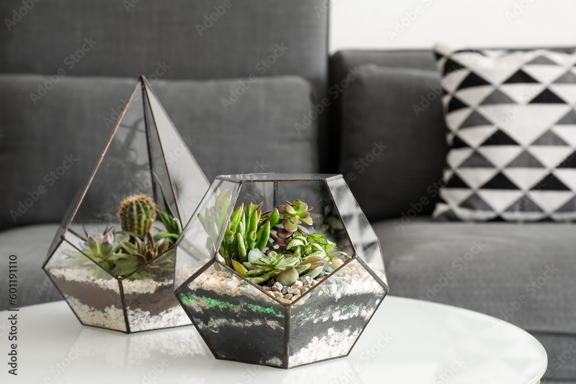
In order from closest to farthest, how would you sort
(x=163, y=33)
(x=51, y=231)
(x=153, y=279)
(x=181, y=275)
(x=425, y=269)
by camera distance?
(x=181, y=275) → (x=153, y=279) → (x=425, y=269) → (x=51, y=231) → (x=163, y=33)

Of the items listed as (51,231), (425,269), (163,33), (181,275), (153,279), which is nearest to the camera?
(181,275)

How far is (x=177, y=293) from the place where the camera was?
49cm

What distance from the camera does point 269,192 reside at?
0.49 metres

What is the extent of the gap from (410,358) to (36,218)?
1.22 m

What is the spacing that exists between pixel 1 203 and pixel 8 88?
34 cm

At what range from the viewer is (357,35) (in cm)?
191

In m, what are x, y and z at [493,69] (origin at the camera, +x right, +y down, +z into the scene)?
(0.57, -0.34, 1.33)

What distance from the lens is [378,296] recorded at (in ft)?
1.68

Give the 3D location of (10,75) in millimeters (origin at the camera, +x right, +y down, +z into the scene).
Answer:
(-879, -370, 1522)

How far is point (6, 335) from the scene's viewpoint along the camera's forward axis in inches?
22.5

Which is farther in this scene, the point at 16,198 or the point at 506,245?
the point at 16,198

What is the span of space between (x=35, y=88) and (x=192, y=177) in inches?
40.9

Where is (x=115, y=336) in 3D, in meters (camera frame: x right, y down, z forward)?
(-0.21, 0.17, 0.58)

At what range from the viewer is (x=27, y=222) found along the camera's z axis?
1.38 metres

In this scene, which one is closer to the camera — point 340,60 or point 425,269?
point 425,269

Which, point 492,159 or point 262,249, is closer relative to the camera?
point 262,249

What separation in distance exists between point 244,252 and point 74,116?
1109 mm

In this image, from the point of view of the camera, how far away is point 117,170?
639 mm

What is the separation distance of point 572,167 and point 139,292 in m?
1.15

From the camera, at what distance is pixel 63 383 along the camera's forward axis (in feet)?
1.45

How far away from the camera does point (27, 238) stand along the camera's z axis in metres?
1.15

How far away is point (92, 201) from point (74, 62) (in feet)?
3.94
